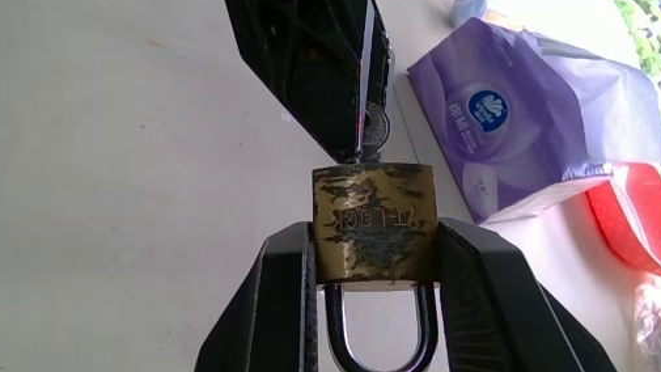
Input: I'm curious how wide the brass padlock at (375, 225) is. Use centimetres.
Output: It's about 2.4 cm across.
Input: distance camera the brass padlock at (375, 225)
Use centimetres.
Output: I'd say 9.8 cm.
